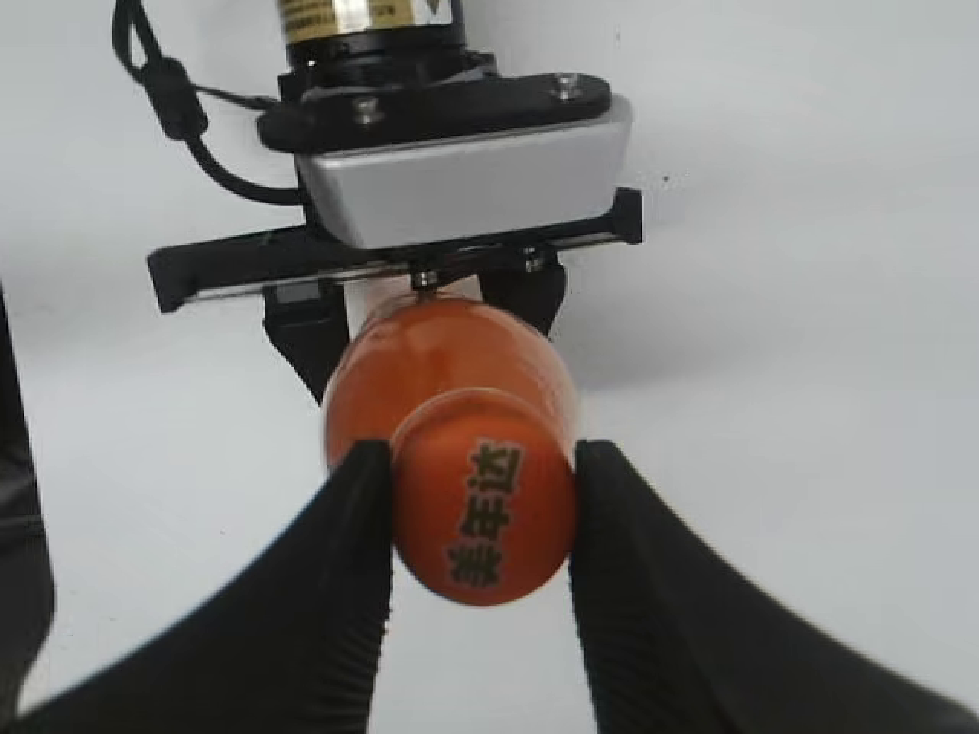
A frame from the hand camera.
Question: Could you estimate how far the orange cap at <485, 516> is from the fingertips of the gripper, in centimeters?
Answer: The orange cap at <485, 516> is 1.4 centimeters away.

